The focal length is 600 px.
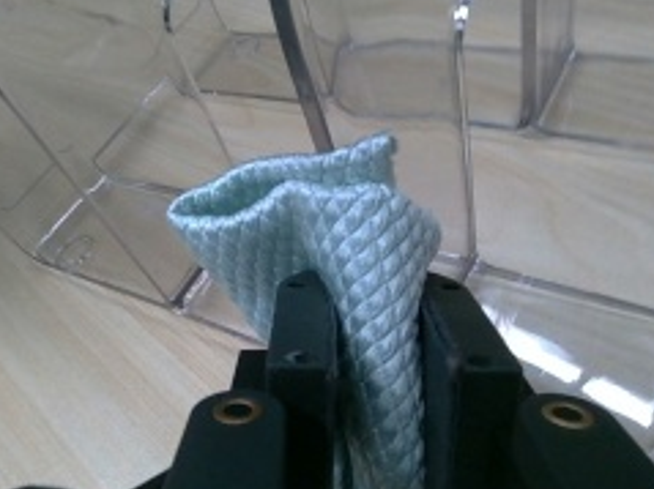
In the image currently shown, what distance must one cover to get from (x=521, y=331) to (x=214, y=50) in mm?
206

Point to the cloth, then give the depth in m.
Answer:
[332,219], 0.096 m

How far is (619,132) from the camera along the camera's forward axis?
19.1cm

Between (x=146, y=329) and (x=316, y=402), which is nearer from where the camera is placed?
(x=316, y=402)

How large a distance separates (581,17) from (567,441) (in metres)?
0.213

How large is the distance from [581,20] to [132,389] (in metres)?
0.209

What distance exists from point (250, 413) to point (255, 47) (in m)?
0.242

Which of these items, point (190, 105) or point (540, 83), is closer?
point (540, 83)

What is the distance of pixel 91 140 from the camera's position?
0.889 feet

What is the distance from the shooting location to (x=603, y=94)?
20.4 centimetres

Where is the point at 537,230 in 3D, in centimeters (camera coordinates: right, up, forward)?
(6.2, 0.4, 17.7)

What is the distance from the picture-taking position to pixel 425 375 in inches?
3.38

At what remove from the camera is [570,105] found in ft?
0.673

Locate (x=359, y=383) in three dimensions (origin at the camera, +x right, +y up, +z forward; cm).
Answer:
(0.5, -2.1, 8.7)

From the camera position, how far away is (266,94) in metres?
0.256

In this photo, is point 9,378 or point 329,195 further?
point 9,378

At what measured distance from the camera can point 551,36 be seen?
0.755 ft

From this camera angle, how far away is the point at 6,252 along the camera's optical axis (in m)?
0.237
